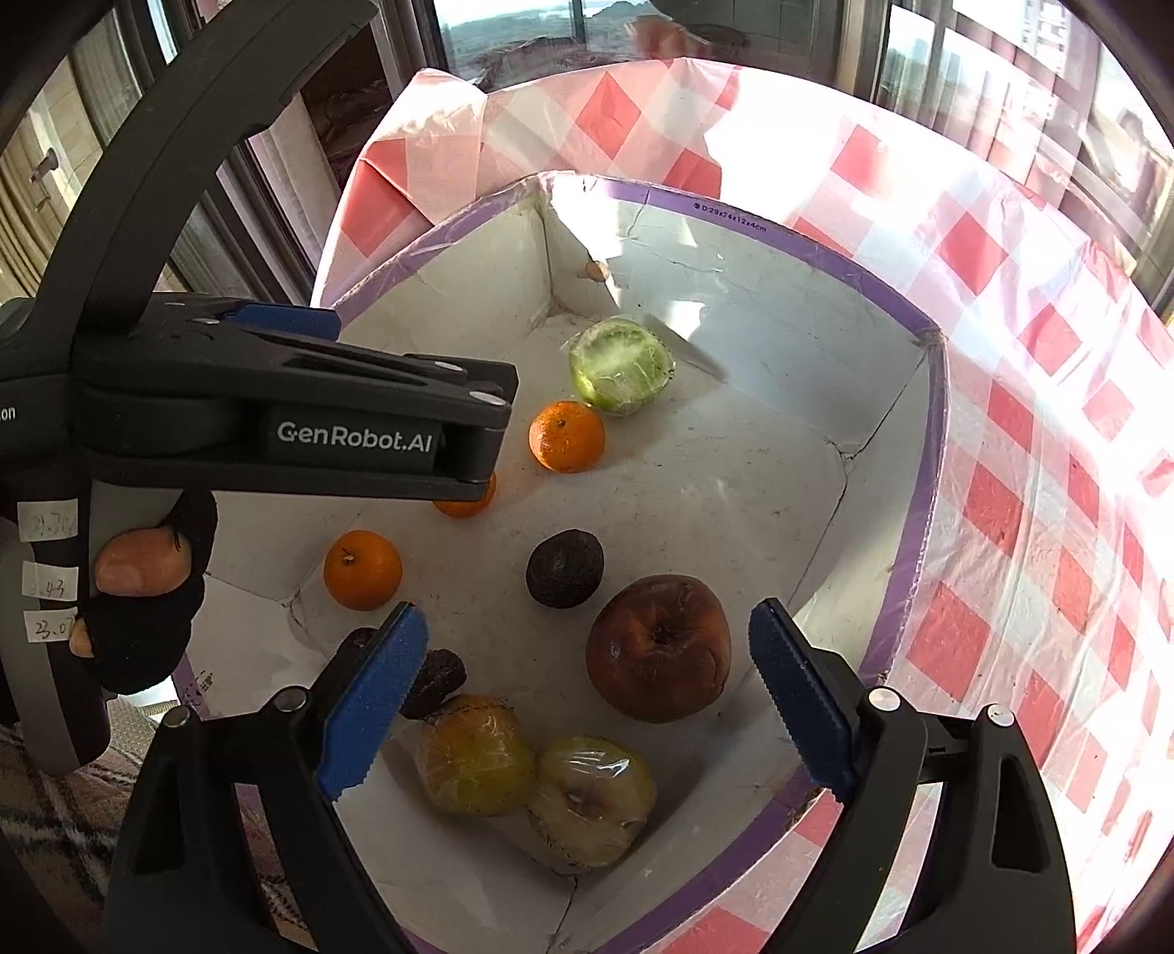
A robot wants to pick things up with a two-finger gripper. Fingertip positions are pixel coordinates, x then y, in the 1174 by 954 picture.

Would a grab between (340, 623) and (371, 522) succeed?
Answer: Yes

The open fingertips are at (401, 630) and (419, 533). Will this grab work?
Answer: No

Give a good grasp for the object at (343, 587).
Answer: [[349, 627], [399, 527]]

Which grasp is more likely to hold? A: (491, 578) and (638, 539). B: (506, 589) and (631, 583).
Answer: A

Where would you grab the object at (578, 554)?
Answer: [[508, 586], [628, 559]]

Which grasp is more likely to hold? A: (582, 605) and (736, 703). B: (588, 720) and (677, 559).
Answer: B

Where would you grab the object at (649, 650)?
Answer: [[601, 720], [707, 579]]

